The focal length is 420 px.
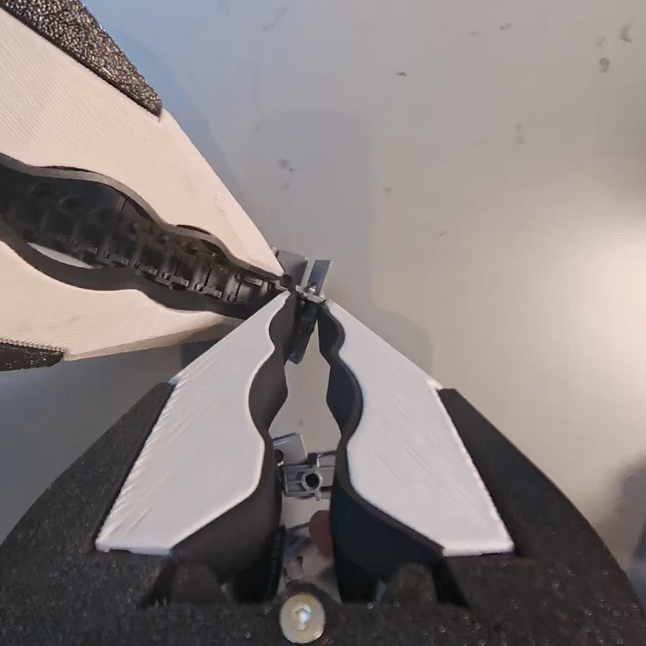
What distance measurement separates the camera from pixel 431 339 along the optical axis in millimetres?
162

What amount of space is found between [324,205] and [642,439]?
151mm

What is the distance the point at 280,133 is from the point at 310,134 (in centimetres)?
1.1

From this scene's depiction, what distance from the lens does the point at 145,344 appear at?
0.402 feet

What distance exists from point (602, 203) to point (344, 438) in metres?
0.14

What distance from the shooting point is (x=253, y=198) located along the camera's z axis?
16.0 centimetres

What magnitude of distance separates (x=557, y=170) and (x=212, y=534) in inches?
6.64

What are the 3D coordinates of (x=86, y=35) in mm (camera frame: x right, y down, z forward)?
(-49, -59, 89)

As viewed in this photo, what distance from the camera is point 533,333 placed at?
16.3 cm

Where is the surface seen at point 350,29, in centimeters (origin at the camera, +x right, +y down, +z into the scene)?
(1.0, -10.6, 16.0)

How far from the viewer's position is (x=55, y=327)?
0.340ft

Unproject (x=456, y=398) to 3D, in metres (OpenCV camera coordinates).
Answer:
(0.029, 0.017, 0.093)

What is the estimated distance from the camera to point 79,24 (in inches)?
3.45

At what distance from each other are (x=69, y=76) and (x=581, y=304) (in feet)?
0.57

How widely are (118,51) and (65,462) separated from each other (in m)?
0.14

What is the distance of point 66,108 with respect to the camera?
0.297 feet

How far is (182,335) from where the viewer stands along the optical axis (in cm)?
12.9

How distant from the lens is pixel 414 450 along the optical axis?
79mm
